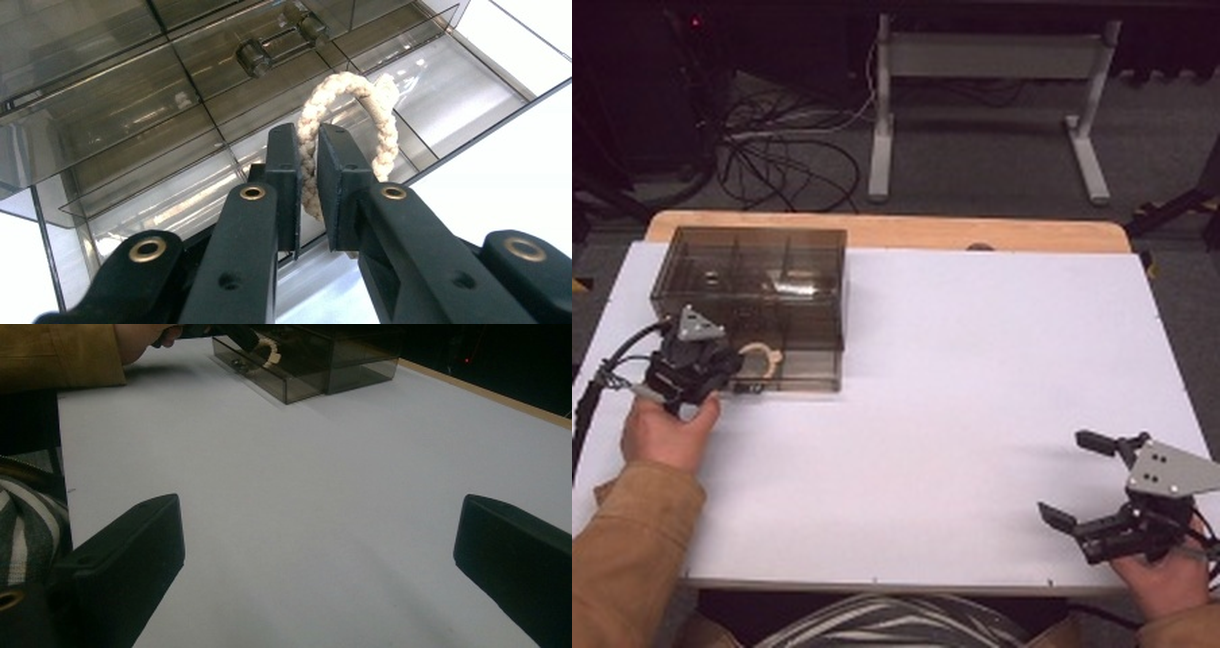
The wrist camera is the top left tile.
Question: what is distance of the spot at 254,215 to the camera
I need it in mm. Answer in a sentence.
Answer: In this image, the depth of the spot at 254,215 is roughly 68 mm.

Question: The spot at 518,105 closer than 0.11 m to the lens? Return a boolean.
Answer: false

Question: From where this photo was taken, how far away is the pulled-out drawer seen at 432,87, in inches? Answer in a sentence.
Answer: In this image, the depth of the pulled-out drawer seen at 432,87 is roughly 6.4 in.

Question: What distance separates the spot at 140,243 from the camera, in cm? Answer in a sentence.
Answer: The distance from the camera to the spot at 140,243 is 6.3 cm.

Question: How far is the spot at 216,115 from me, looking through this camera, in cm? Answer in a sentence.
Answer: From where the picture was taken, the spot at 216,115 is about 15.8 cm away.

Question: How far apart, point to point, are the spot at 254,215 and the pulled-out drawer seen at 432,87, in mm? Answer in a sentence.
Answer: A straight line from the spot at 254,215 to the pulled-out drawer seen at 432,87 would be 140 mm long.

